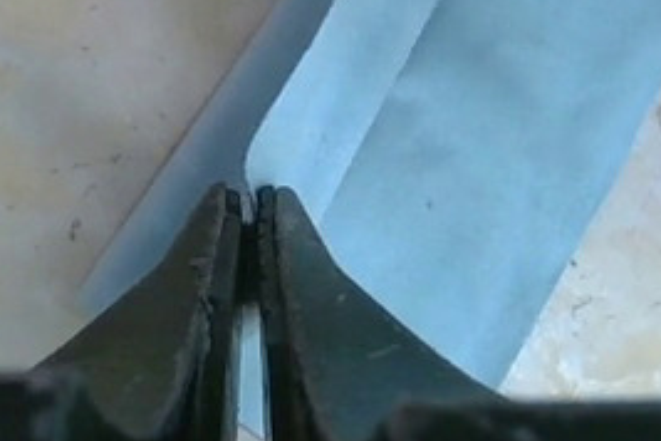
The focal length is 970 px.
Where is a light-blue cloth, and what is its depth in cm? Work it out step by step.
Pixel: (449, 85)
Opposite edges: (268, 24), (580, 240)
Apparent span = sqrt((580 - 268)^2 + (240 - 24)^2) = 379 px
Physical span ≈ 7.5 cm
Depth = focal length * physical span / apparent span = 970 * 7.5 / 379 = 19.2 cm
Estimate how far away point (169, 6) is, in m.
0.184
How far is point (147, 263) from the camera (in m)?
0.172
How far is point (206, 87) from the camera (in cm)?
18.2
